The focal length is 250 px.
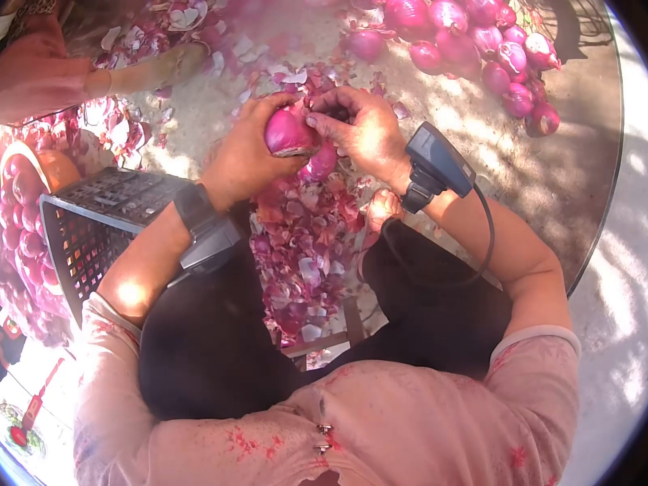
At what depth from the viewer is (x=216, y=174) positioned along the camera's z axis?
231 millimetres

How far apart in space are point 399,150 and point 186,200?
0.216 metres

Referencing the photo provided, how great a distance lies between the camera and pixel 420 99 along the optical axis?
1.568 feet

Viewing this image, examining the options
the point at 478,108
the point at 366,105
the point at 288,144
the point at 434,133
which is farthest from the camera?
the point at 478,108

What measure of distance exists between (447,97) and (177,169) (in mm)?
685

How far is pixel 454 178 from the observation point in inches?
7.45

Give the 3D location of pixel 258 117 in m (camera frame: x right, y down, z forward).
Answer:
(-0.067, -0.132, 0.232)

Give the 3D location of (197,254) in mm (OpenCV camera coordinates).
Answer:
(-121, 11, 217)

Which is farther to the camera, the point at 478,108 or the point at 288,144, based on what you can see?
the point at 478,108

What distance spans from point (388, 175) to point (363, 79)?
1.201ft

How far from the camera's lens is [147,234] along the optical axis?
0.706ft

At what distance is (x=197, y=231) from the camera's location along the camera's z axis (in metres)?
0.229

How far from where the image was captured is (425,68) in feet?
1.440

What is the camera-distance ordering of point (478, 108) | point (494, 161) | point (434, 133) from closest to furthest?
point (434, 133)
point (478, 108)
point (494, 161)

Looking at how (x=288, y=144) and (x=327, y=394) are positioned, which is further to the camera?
(x=288, y=144)

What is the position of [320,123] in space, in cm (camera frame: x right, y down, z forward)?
(-0.2, -12.2, 23.3)

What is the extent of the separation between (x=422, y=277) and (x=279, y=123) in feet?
0.855

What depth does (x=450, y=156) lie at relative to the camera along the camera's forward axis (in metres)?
0.185

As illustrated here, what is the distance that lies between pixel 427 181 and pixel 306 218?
0.390 m

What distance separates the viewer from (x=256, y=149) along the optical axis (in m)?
0.236

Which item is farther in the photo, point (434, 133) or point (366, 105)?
point (366, 105)

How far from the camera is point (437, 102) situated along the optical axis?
48.0cm

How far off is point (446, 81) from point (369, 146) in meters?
0.453
